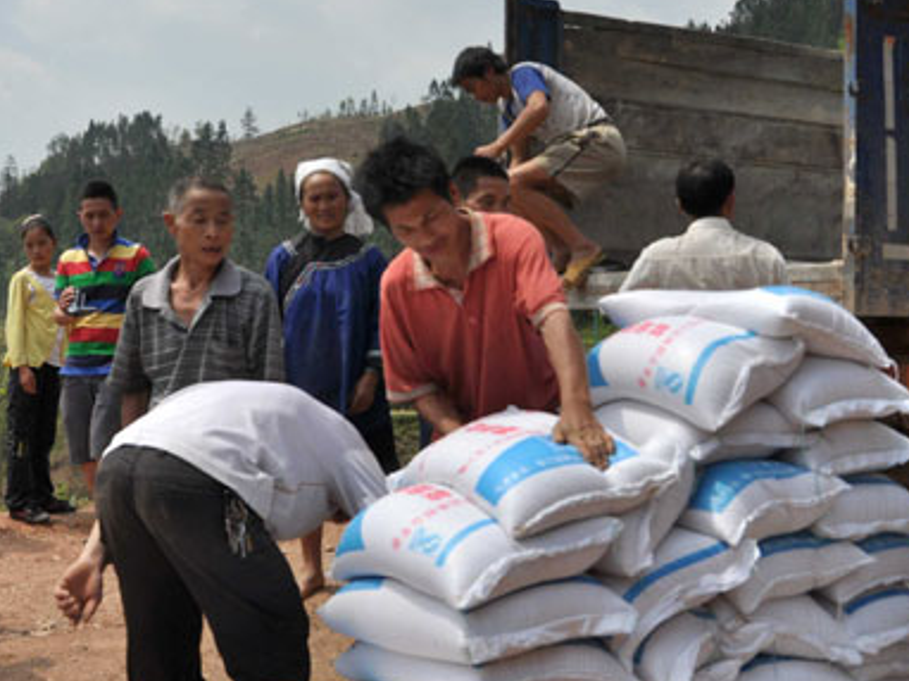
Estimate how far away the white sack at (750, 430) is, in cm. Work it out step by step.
Edge pixels: (694, 458), (796, 425)
Real span ≈ 24.2 cm
Span in pixels = sqrt((796 - 694)^2 + (458 - 425)^2) = 107 px
Focal length ≈ 1060 px
Depth = focal length * real span / span in pixels = 1060 * 24.2 / 107 = 239.7 cm
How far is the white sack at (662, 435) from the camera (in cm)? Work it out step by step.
Edge pixels: (596, 410), (711, 451)
Real span ≈ 26.8 cm
Span in pixels = sqrt((711 - 596)^2 + (451 - 410)^2) = 122 px
Depth = focal length * real span / span in pixels = 1060 * 26.8 / 122 = 232.9 cm
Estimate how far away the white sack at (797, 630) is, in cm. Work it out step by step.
Edge pixels: (722, 638), (861, 654)
Real span ≈ 30.7 cm
Span in pixels = sqrt((861 - 722)^2 + (654 - 638)^2) = 140 px
Depth = focal length * real span / span in pixels = 1060 * 30.7 / 140 = 232.4 cm
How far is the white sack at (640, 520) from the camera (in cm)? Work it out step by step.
Edge pixels: (688, 460), (614, 579)
Real span ≈ 29.0 cm
Span in pixels = sqrt((688 - 614)^2 + (579 - 460)^2) = 140 px
Depth = focal length * real span / span in pixels = 1060 * 29.0 / 140 = 219.6 cm
